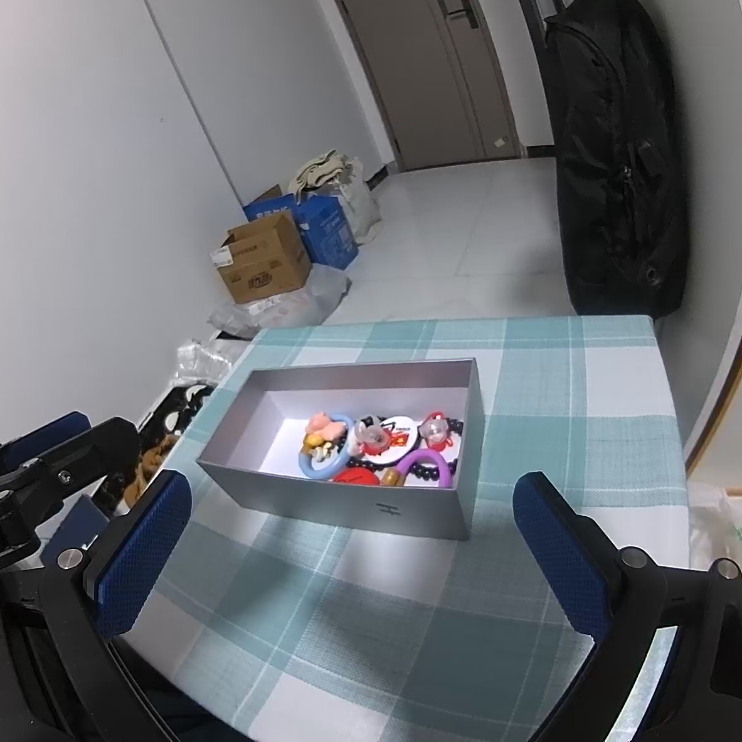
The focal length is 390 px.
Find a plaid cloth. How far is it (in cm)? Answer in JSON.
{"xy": [300, 630], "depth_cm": 19.5}
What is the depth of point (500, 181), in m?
1.79
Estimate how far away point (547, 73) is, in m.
0.35
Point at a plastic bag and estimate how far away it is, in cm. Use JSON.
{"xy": [310, 304], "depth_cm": 121.3}
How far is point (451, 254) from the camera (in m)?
1.34
